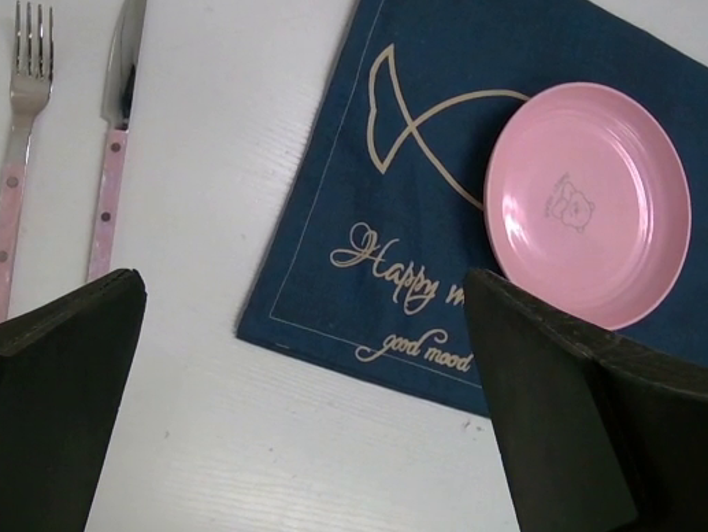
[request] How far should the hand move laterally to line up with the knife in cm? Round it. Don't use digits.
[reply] Left twelve centimetres
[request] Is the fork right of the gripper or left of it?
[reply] Left
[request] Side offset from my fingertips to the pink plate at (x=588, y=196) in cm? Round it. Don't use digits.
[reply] Right twenty-three centimetres
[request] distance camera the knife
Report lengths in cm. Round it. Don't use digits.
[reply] Thirty-six centimetres
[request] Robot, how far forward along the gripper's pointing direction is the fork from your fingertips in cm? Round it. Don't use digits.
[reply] Twenty-two centimetres
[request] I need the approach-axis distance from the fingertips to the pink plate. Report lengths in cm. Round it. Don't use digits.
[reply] Twenty-two centimetres
